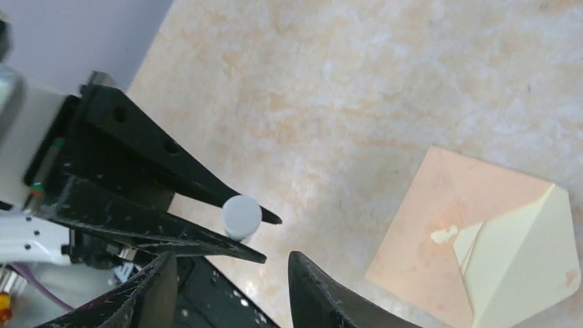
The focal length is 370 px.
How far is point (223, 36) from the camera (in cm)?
58.8
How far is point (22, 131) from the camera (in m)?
0.160
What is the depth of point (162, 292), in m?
0.116
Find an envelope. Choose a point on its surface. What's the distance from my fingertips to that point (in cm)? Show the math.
Where the fingertips would meet: pixel (232, 256), depth: about 14.9 cm
Envelope: pixel (476, 257), depth: about 35.4 cm
Forward = object depth - fingertip depth = 35.4 - 14.9 = 20.5 cm
Right of the fingertips: about 23.3 cm
Down from the fingertips: about 3.0 cm
Distance = sqrt(forward^2 + right^2 + down^2) = sqrt(20.5^2 + 23.3^2 + 3.0^2) = 31.2 cm
